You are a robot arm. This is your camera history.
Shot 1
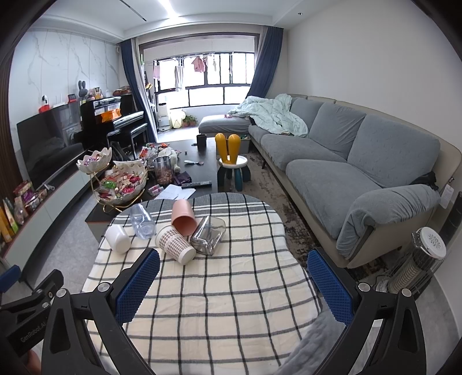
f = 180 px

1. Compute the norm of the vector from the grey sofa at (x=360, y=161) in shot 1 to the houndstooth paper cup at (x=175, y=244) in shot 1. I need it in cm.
138.0
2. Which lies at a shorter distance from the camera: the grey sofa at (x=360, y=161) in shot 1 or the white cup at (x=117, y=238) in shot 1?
white cup
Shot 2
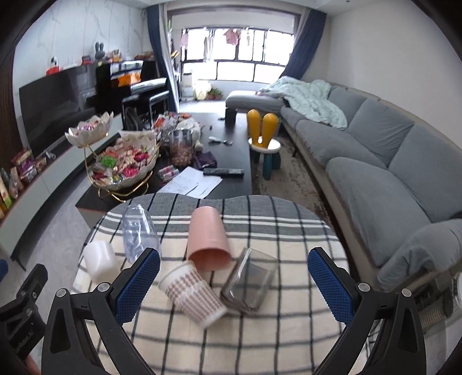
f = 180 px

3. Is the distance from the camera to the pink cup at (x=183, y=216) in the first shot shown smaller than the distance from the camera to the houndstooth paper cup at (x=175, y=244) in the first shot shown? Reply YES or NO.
NO
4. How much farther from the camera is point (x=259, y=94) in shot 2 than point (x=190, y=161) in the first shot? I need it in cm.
105.9
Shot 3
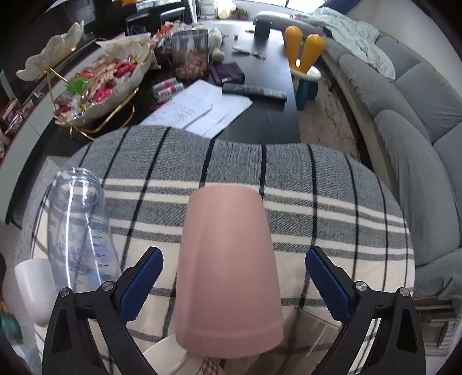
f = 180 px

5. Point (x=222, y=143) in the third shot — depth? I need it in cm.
20.0
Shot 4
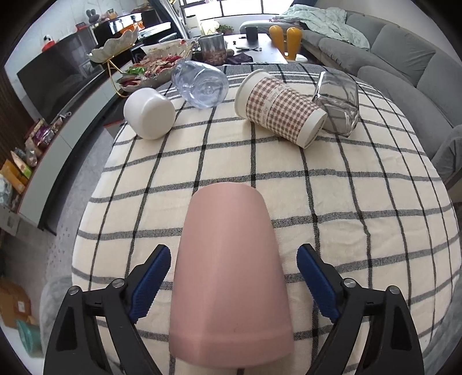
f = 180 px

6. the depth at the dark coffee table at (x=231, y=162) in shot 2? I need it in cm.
77.0
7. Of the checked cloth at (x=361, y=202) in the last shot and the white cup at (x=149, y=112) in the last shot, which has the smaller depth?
checked cloth
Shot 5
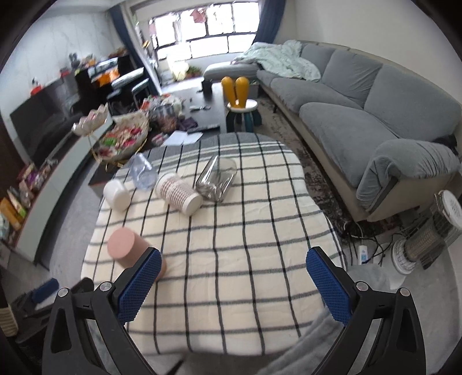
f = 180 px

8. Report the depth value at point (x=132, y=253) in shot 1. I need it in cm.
43.0
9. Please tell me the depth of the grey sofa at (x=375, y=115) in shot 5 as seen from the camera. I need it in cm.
86.8
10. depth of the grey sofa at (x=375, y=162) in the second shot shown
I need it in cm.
98.8
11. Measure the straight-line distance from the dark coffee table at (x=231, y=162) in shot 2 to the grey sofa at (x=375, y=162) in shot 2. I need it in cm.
109.1
